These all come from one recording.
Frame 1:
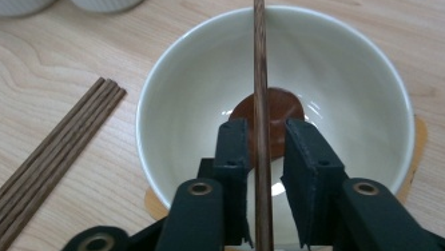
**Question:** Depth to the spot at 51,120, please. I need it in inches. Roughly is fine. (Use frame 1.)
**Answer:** 9 in

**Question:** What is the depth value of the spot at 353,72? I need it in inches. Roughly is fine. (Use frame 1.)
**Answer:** 6 in

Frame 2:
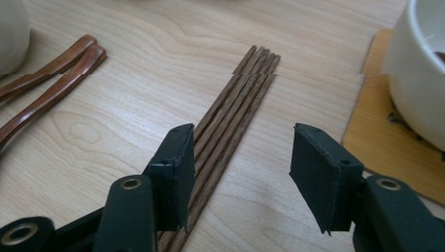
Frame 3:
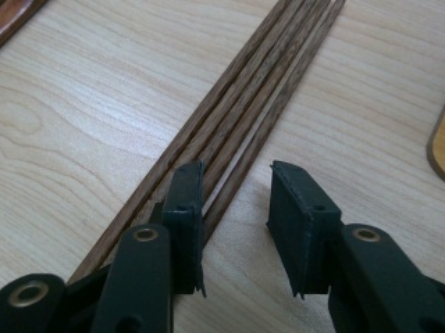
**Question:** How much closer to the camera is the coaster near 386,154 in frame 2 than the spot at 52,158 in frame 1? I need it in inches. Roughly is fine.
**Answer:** 2 in

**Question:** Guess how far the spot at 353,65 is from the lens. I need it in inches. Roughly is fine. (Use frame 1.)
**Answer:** 6 in

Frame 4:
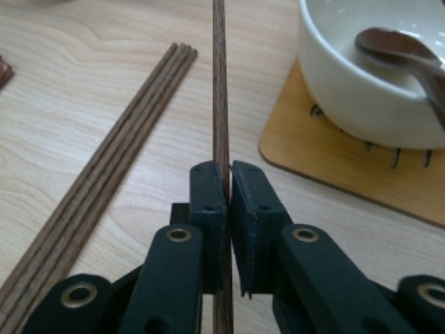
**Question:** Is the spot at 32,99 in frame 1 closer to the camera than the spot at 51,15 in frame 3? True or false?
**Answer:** False

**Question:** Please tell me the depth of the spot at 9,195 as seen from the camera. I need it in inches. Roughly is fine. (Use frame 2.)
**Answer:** 6 in

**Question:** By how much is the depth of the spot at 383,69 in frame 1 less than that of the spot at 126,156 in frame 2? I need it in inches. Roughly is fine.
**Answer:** 1 in

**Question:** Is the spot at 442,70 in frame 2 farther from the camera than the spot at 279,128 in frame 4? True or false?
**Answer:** False

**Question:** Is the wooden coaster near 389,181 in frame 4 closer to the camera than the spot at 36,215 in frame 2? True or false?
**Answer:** False

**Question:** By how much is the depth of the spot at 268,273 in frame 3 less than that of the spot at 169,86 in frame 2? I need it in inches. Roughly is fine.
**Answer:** 3 in

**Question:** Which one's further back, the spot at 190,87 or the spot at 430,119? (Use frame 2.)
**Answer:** The spot at 190,87

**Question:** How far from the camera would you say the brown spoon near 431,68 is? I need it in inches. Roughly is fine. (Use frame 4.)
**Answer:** 5 in

